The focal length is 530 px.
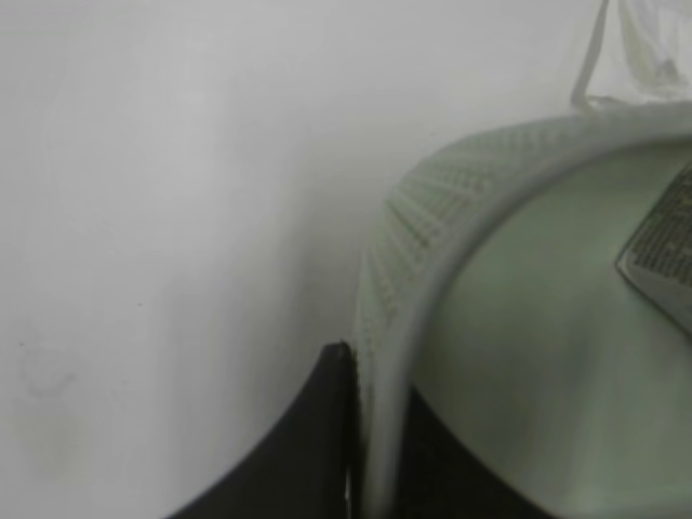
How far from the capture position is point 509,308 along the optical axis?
0.548ft

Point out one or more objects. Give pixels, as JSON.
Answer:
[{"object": "basket wall", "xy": [433, 216]}]

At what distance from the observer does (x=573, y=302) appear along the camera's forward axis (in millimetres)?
170

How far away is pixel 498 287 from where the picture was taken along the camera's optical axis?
0.166 meters

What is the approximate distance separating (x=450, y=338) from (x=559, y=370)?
1.51 inches

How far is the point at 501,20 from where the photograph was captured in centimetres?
20.2

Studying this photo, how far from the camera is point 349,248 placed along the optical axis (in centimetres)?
21.2

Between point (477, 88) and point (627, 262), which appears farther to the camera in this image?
point (477, 88)

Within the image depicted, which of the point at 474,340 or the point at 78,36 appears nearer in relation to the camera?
the point at 474,340

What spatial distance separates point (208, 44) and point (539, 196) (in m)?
0.128

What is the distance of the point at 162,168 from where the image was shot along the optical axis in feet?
0.657

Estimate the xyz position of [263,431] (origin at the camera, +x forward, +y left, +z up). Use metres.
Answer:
(0.223, 0.036, -0.078)

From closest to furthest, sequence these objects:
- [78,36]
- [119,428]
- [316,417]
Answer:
[316,417] → [78,36] → [119,428]

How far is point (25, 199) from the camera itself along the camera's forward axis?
198 mm

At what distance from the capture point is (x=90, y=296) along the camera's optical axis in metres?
0.206

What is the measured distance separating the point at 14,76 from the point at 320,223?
121mm

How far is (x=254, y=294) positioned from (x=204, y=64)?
89 millimetres

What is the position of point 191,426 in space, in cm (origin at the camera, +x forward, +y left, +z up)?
(21.9, 6.5, -7.5)
